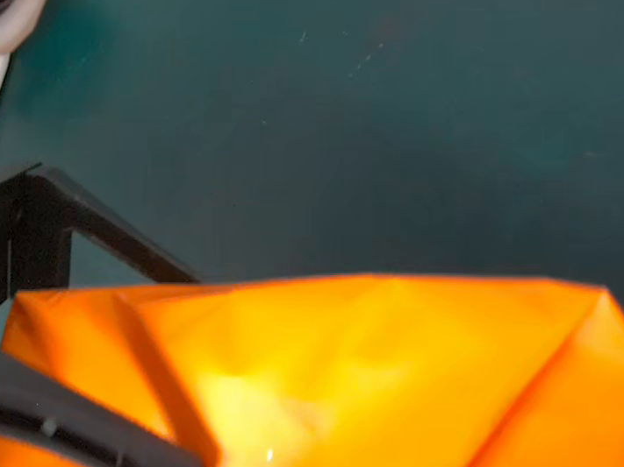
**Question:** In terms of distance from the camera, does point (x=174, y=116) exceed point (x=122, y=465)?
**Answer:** Yep.

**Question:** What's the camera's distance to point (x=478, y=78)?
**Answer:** 11.1 inches.

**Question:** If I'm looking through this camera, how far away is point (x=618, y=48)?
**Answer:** 10.5 inches.

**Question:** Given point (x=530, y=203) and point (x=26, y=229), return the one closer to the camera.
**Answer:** Point (x=26, y=229).

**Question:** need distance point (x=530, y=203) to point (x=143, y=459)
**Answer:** 7.5 inches.

